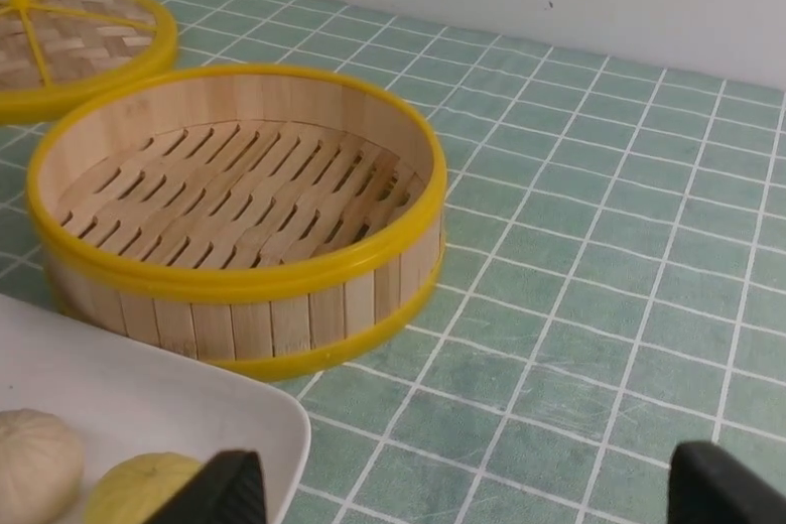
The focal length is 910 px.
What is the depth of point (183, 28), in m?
0.784
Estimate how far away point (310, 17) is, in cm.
81.0
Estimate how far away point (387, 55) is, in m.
0.756
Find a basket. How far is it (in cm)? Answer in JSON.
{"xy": [235, 183], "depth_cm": 54.7}
